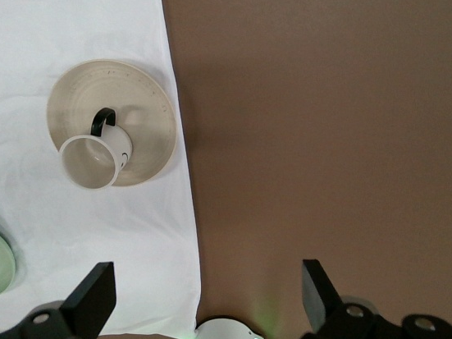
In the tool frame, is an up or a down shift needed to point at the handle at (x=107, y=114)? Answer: Up
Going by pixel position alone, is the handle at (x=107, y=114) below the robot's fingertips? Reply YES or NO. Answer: NO
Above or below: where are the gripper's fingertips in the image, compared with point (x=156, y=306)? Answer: Above
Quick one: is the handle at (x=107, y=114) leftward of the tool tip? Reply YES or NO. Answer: YES
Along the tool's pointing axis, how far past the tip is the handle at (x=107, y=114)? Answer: Around 37.1 centimetres
